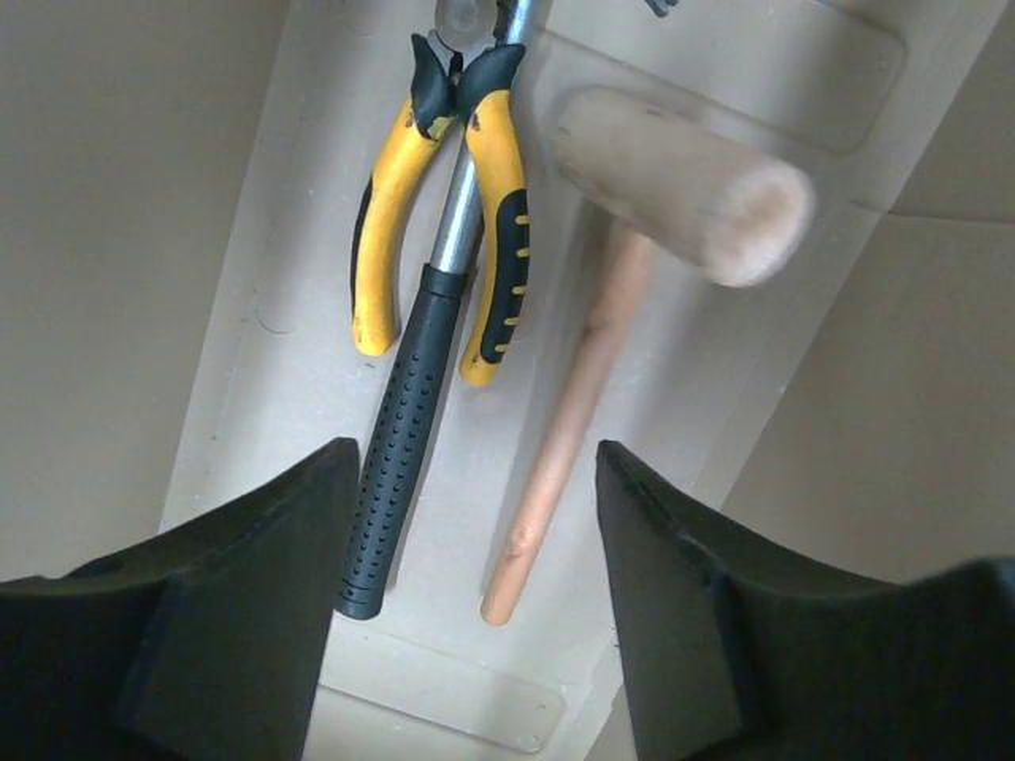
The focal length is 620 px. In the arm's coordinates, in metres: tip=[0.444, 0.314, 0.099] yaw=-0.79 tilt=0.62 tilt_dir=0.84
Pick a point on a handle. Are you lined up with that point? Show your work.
Handle: pixel (397, 452)
Where the gripper would land if lowered vertically: (492, 382)
Gap right in the image ≈ -0.032 m
Gap up in the image ≈ -0.022 m
Image right, in the arm's axes = (cos(yaw), sin(yaw)) = (cos(-0.79), sin(-0.79)) = (0.704, -0.710)
Image up, in the arm's axes = (-sin(yaw), cos(yaw)) = (0.710, 0.704)
Move = gap right × image right + gap up × image up = -0.032 × (0.704, -0.710) + (-0.022) × (0.710, 0.704) = (-0.038, 0.007) m
Goal = tip + move = (0.444, 0.314) + (-0.038, 0.007) = (0.406, 0.321) m
Distance to move = √((-0.038)² + 0.007²) = 0.039 m
Lined up (within 0.02 m)? 0.039 ≥ 0.02, so no
